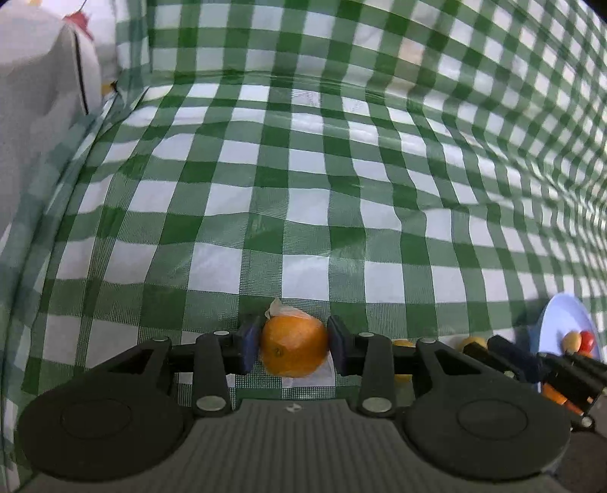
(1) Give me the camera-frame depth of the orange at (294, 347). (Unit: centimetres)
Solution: 12.1 cm.
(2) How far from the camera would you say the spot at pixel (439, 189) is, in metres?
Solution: 0.262 m.
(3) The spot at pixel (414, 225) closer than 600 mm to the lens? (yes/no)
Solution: Yes.
